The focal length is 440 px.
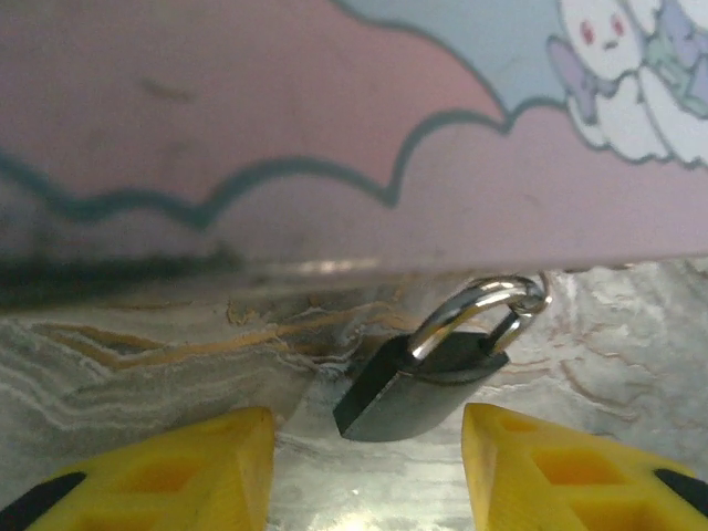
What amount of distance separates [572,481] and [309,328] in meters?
0.061

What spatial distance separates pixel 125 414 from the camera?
8.2cm

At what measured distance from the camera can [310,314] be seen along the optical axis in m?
0.104

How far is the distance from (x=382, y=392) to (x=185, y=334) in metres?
0.042

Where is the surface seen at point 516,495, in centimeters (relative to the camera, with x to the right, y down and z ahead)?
(2.3, 3.4, 6.3)

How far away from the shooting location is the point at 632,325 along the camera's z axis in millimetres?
174

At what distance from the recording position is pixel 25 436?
7.4 centimetres

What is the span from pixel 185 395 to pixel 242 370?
13mm

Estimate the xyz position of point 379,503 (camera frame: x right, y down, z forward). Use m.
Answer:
(0.005, 0.059, 0.108)

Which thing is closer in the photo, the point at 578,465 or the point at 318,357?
the point at 578,465

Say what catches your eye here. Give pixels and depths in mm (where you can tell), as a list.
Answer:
- pastel cartoon tin (277, 122)
- marble table (133, 365): 84 mm

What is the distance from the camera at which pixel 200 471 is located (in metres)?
0.065

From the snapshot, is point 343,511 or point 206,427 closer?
point 206,427

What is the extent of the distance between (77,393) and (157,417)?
15 mm

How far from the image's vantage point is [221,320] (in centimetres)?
9.3

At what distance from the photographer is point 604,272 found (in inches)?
6.62

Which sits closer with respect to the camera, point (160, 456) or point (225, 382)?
point (160, 456)

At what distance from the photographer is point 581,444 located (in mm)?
71
